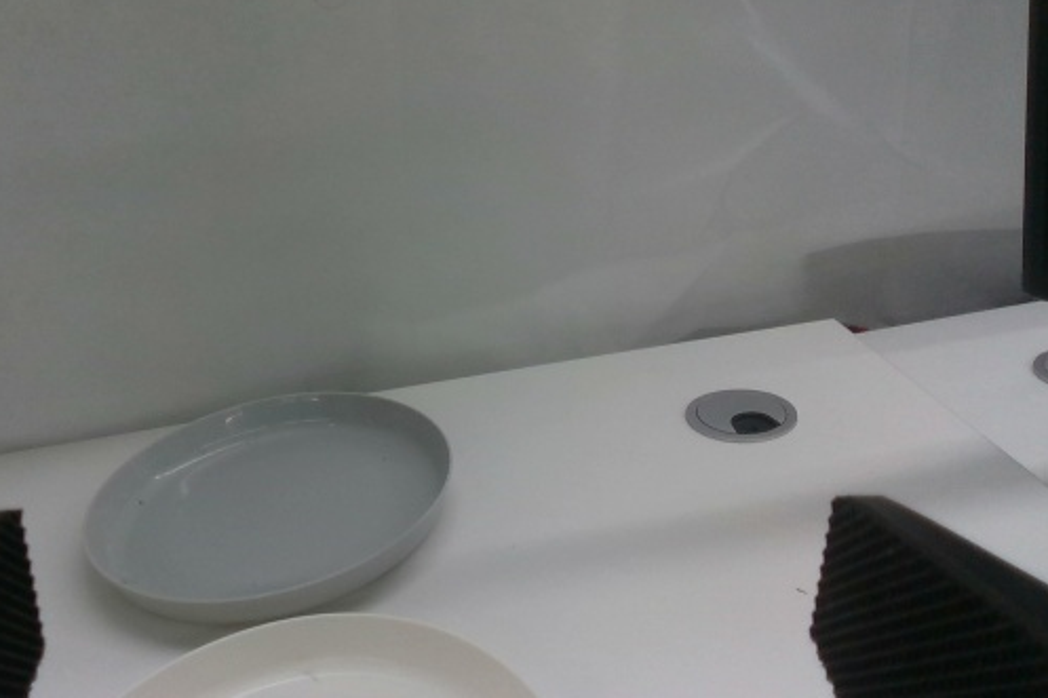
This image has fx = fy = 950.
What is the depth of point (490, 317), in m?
0.628
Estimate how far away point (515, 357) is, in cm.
64.3
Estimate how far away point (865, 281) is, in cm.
66.6
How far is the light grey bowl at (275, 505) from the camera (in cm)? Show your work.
Real span ≈ 18.4 cm
Edges: (93, 562), (448, 453)
Apparent span = √((448 - 93)² + (562 - 453)²) = 371 px
Distance = focal length × real span / apparent span = 950 × 18.4 / 371 = 47.1 cm
